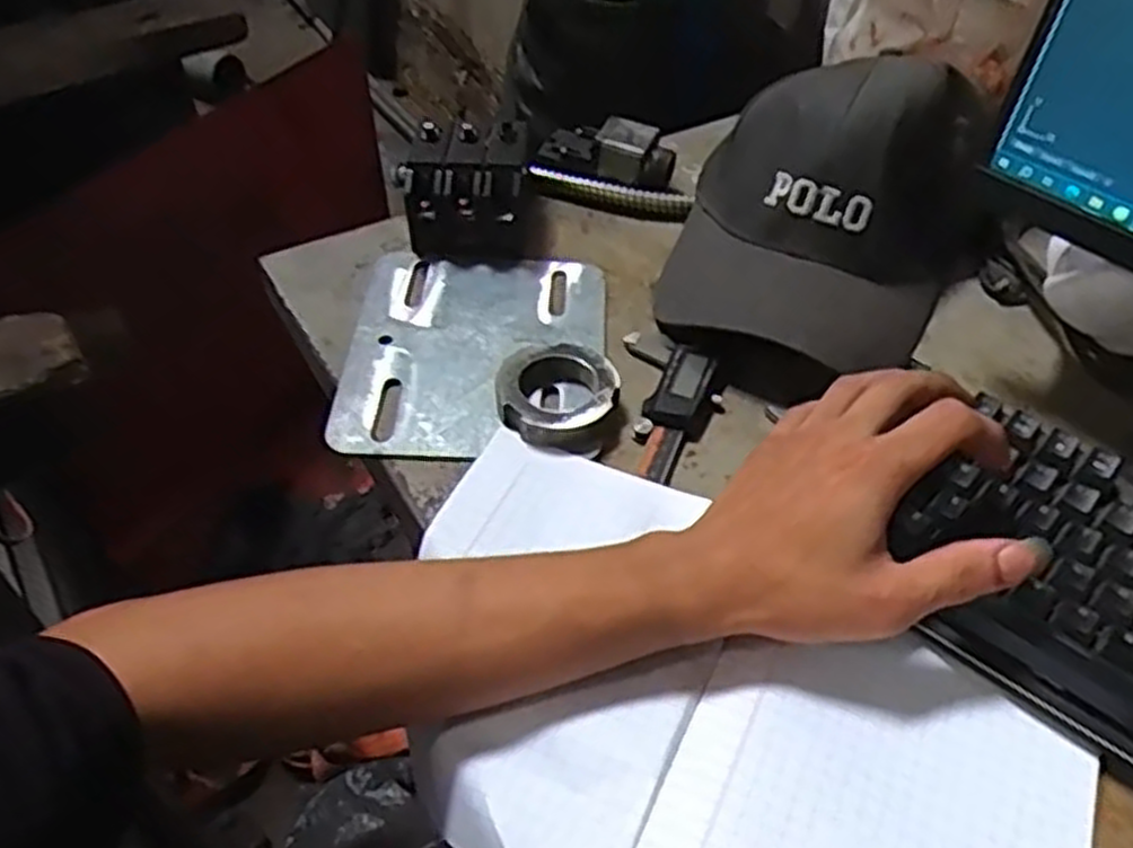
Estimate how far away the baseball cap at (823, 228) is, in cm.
54.1
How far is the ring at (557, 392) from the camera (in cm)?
49.4
